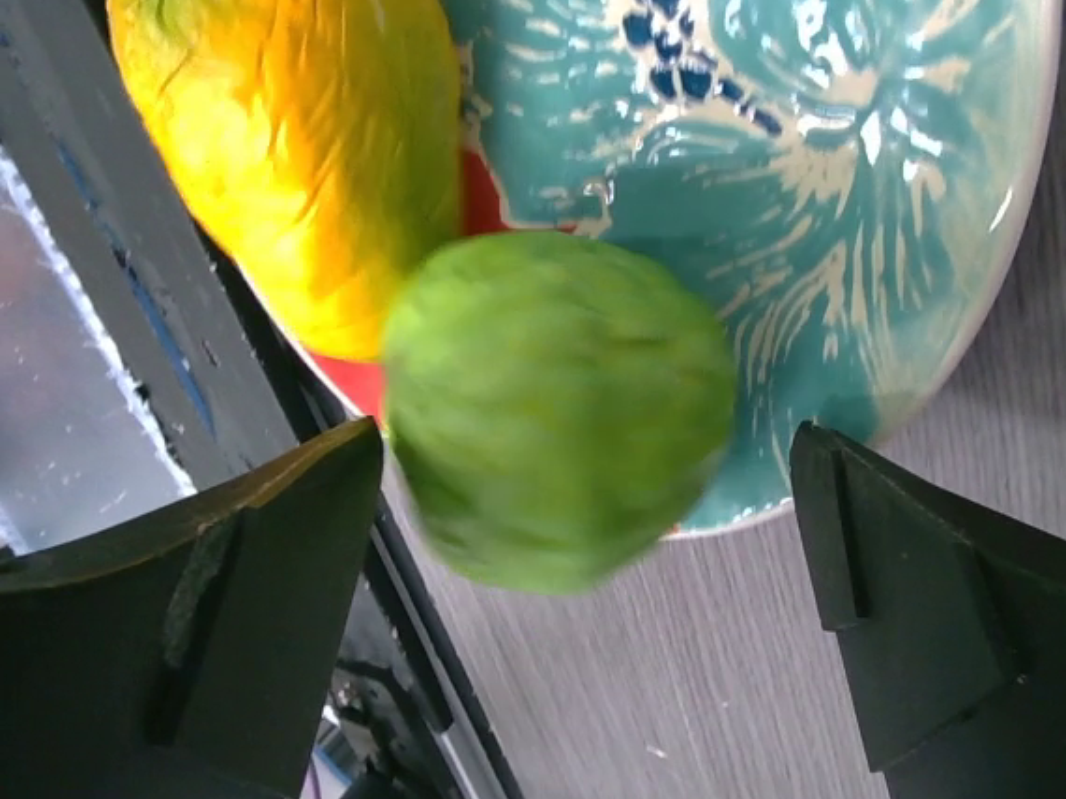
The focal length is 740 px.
Q1. how wide would u say the green fruit is
Give it in inches.
A1. 2.7 inches

Q2. Find the real distance, not the image one, between the green fruit @ (556, 408) and the mango @ (288, 113). Give it in inches.
A2. 2.9 inches

Q3. Give me the depth of the teal plate. Give it in inches.
A3. 5.1 inches

Q4. How far is the green fruit from me, looking through this camera in inches?
A4. 5.1 inches

